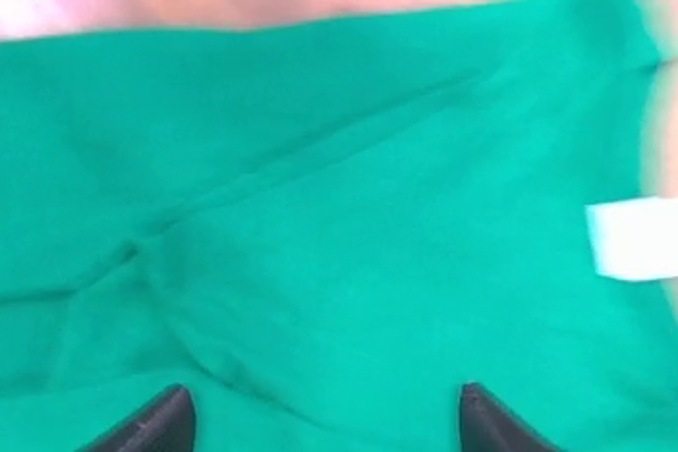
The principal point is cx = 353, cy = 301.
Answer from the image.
what's the x/y/z offset of the small white neck label from the fingertips in cm? camera axes: x right, y down, z forward
Answer: (13.1, -4.6, 17.3)
